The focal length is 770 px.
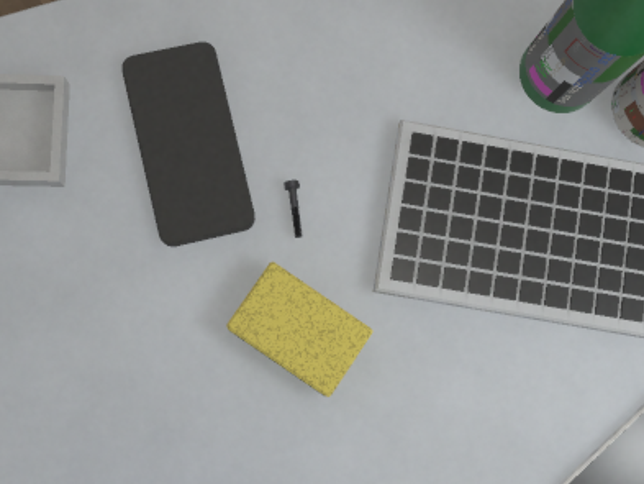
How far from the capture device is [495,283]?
556 millimetres

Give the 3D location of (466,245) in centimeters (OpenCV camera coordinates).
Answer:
(10.5, 0.3, 55.9)

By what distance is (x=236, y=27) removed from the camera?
23.38 inches

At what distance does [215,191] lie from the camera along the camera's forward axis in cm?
56.1

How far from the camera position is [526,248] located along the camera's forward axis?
1.844 ft

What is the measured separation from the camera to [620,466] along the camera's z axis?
21.55 inches

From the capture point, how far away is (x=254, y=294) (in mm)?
534

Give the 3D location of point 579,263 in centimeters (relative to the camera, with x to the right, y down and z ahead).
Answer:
(18.8, 1.6, 56.3)

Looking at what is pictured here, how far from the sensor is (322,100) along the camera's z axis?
0.588 metres

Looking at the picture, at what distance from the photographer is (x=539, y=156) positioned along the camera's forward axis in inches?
22.66

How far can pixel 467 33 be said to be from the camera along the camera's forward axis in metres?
0.607
